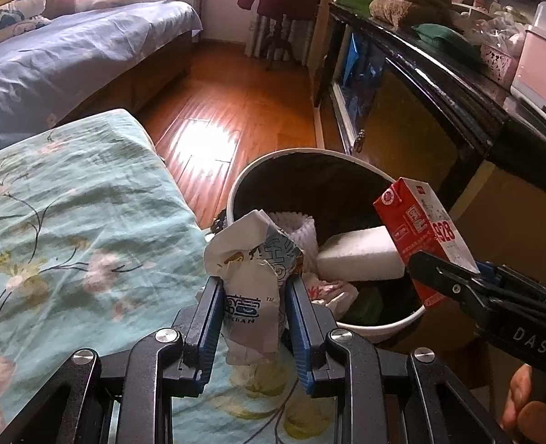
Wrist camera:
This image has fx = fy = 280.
Is the white foam block seen at (357, 253) set back farther from the camera than the spot at (332, 22)? Write 1 for yes and 0 for no.

0

Is the floral bedspread seen at (29, 232) set back farther from the camera than the carton seen at (420, 232)? Write 1 for yes and 0 for no.

1

Is the crumpled wrapper seen at (254, 269) set back farther from the camera than the trash bin seen at (238, 187)? Write 1 for yes and 0 for no.

0

Is the spot at (90, 8) set back farther from the camera than the spot at (55, 281)? Write 1 for yes and 0 for no.

1

Is the spot at (459, 35) set back farther from the camera than the spot at (280, 2)? Write 1 for yes and 0 for no.

0

